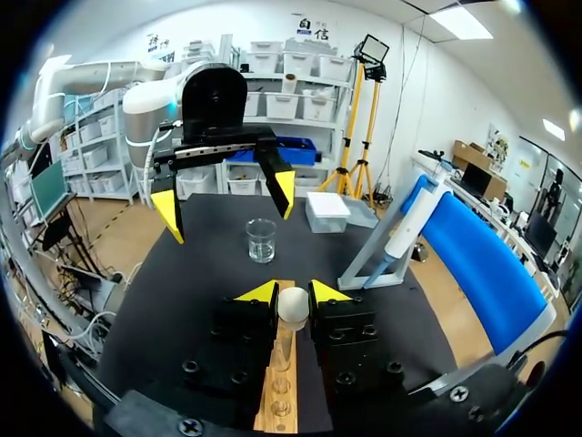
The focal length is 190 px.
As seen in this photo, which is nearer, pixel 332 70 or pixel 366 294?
pixel 366 294

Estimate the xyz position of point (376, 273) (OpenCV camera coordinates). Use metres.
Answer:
(0.125, 0.092, 0.264)

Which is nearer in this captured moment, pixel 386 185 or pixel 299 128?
pixel 299 128

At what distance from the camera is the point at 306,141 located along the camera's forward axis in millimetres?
2094

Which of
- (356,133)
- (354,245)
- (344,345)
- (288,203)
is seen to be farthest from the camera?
(356,133)

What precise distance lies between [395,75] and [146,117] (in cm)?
264.2

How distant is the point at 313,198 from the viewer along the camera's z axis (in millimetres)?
569

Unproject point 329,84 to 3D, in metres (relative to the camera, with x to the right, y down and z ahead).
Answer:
(0.305, -1.135, 1.396)

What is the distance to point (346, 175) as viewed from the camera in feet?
5.697

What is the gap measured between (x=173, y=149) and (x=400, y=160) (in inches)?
110.82

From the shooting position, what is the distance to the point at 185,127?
161mm

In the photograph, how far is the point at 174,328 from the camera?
253mm

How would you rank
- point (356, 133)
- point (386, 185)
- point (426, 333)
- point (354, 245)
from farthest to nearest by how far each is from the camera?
point (386, 185)
point (356, 133)
point (354, 245)
point (426, 333)

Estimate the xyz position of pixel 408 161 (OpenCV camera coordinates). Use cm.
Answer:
(164.9, -75.0, 236.4)

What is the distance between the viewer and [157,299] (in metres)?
0.293

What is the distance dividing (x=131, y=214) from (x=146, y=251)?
2.745 feet

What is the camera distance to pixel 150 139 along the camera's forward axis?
24.7cm

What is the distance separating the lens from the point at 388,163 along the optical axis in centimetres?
237.4

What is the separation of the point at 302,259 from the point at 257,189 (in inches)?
64.54

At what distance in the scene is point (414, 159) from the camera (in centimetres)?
198.2

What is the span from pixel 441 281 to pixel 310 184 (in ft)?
5.790

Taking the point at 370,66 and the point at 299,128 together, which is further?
the point at 299,128

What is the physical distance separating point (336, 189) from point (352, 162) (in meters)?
0.673
